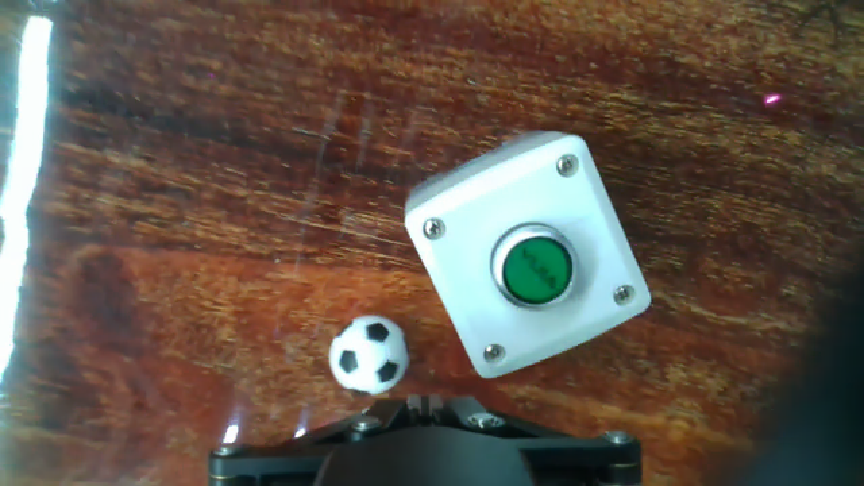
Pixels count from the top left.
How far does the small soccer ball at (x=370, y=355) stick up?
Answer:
It's 2.1 centimetres tall.
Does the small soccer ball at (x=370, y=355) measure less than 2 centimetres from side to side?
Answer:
no
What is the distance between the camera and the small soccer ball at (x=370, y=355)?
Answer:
About 28.1 centimetres from the camera.
